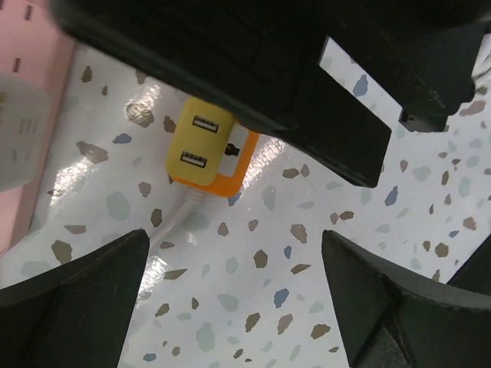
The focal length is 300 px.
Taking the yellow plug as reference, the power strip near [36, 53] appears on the left side in the photo.
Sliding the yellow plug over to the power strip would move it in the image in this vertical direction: up.
